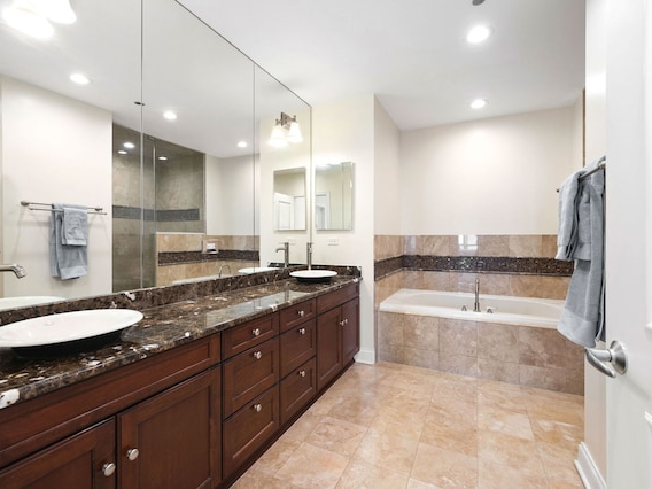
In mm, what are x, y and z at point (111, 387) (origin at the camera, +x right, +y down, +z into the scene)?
(-700, 466, 994)

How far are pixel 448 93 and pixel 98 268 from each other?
3.20 metres

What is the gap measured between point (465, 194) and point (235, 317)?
10.8ft

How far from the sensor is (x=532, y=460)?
181 cm

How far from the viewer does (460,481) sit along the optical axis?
1643 millimetres

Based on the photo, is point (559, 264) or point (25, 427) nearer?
point (25, 427)

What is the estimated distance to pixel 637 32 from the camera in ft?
1.97

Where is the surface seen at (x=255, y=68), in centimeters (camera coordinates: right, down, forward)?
(-59, -147, 257)

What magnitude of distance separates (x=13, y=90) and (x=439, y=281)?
13.1 feet

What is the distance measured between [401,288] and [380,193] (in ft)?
4.66

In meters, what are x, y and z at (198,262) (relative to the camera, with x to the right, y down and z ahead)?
(-0.89, 0.12, 2.13)

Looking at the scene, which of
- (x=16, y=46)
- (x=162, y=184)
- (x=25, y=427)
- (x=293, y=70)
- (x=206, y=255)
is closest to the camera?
(x=25, y=427)

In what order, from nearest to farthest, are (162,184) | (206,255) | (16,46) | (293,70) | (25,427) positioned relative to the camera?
(25,427), (16,46), (162,184), (206,255), (293,70)

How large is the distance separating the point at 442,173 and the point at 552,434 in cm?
283

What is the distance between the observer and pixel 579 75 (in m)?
2.75

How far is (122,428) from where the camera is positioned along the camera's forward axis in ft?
3.34

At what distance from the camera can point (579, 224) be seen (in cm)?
144

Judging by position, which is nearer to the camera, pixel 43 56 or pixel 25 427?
pixel 25 427

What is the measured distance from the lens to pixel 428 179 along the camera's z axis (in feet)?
13.2

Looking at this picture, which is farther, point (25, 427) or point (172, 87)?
point (172, 87)

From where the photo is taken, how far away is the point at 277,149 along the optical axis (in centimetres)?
302

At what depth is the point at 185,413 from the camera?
1.25 meters

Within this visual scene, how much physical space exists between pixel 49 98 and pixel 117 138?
1.03 ft
